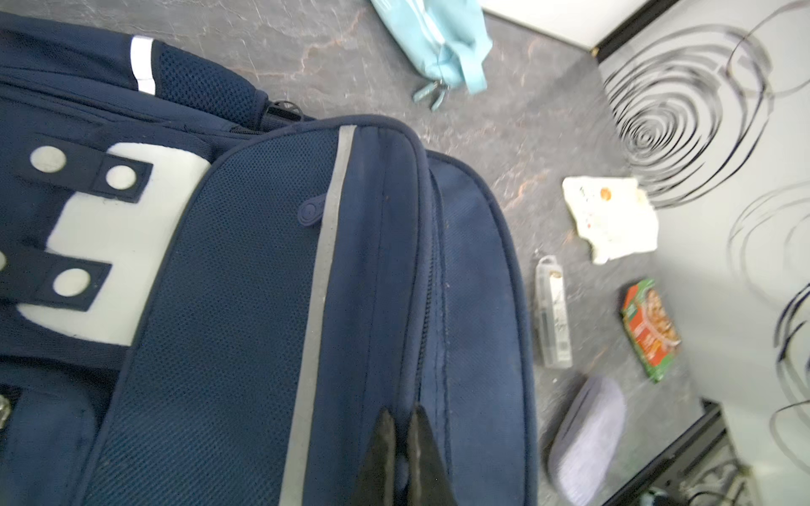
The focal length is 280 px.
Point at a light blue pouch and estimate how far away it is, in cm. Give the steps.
Pixel: (437, 30)
Edge pixels: (406, 53), (483, 22)
Size in the image = √((483 − 406)² + (53 − 22)²) = 83 px
Physical size ≈ 10.3 cm
Depth = focal length × physical size ÷ size in the image = 280 × 10.3 ÷ 83 = 34.7 cm
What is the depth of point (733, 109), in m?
0.50
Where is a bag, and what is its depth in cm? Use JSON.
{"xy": [260, 275], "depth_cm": 17.1}
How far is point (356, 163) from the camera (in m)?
0.16
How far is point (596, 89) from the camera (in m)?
0.59
